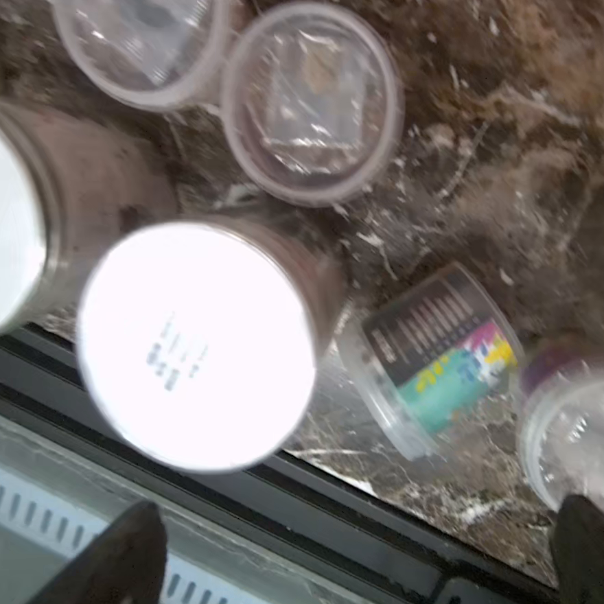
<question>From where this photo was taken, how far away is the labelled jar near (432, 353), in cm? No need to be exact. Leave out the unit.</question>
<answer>20</answer>
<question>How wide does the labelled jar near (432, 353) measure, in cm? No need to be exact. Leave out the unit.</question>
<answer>7</answer>
